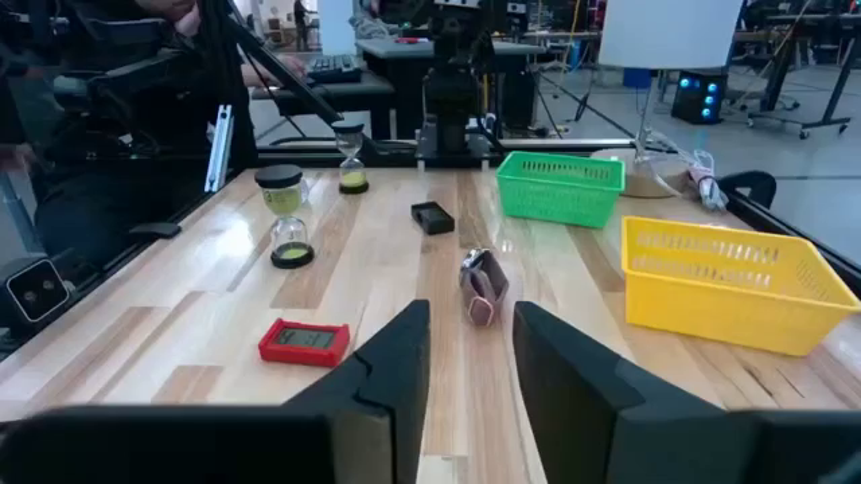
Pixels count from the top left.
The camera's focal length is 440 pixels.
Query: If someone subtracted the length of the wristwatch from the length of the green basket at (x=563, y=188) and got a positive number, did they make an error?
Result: no
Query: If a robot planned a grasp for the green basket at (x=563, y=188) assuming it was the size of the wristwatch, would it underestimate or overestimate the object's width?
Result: underestimate
